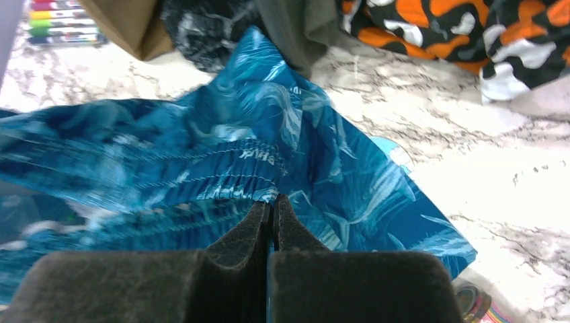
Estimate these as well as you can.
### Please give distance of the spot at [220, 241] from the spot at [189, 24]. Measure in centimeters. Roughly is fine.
A straight line from the spot at [220, 241] to the spot at [189, 24] would be 27 cm long.

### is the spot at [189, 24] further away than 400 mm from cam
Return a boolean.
false

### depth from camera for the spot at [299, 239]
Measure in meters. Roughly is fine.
The camera is separated from the spot at [299, 239] by 0.09 m.

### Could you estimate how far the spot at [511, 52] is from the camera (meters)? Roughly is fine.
The distance between the lens and the spot at [511, 52] is 0.19 m.

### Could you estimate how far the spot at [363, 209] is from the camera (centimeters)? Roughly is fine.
From where the picture was taken, the spot at [363, 209] is about 28 cm away.

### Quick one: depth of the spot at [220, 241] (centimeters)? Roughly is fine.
In camera coordinates, the spot at [220, 241] has a depth of 9 cm.

